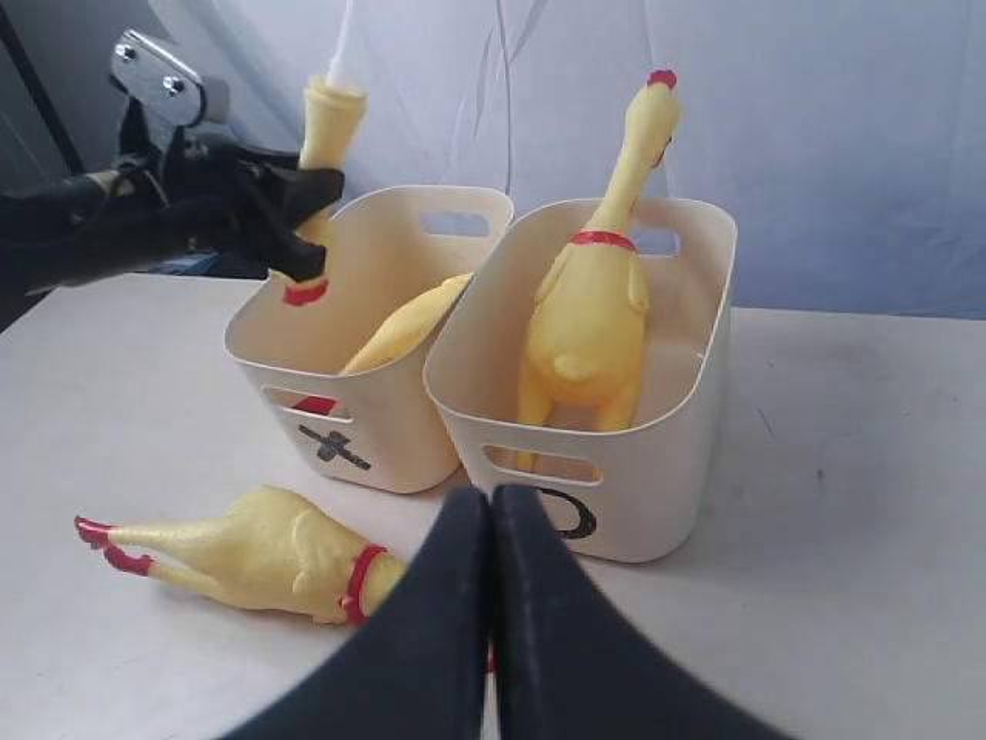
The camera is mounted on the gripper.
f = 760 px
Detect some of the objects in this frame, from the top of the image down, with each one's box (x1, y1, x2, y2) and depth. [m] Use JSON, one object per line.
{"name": "beige plastic bin", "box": [225, 187, 513, 493], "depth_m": 0.543}
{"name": "beige plastic bin", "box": [425, 199, 736, 563], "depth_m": 0.453}

